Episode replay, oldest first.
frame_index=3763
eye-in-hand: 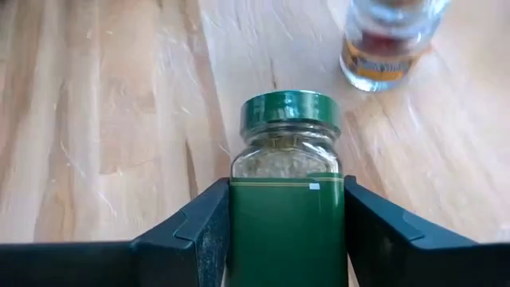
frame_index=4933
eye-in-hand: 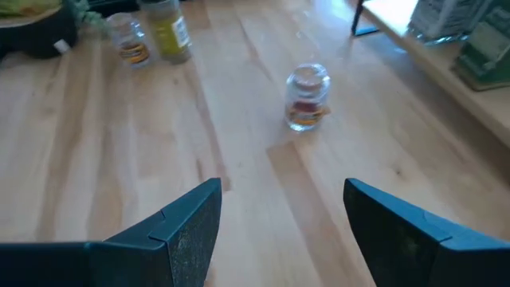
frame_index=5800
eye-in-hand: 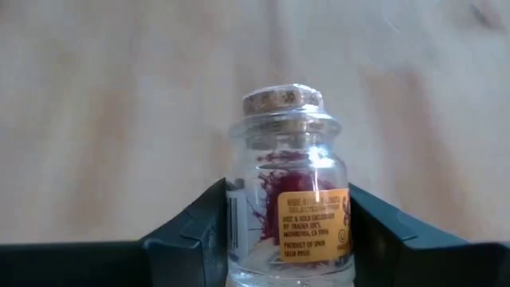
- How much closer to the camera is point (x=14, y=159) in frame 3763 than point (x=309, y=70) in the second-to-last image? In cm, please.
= 6.3
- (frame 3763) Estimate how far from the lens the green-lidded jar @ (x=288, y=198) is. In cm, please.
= 8.6
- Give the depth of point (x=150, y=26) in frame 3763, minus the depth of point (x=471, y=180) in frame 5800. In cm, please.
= 8.1
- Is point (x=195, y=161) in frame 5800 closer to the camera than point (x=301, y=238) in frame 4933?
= Yes
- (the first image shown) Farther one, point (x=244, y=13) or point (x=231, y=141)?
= point (x=244, y=13)
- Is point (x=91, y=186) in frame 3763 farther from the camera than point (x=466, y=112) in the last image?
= Yes
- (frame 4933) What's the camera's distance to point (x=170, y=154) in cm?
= 27.2
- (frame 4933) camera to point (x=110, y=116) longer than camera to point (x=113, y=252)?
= Yes
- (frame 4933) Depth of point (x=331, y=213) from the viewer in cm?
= 22.6
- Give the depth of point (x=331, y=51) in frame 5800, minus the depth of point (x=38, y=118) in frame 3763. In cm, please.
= -3.1
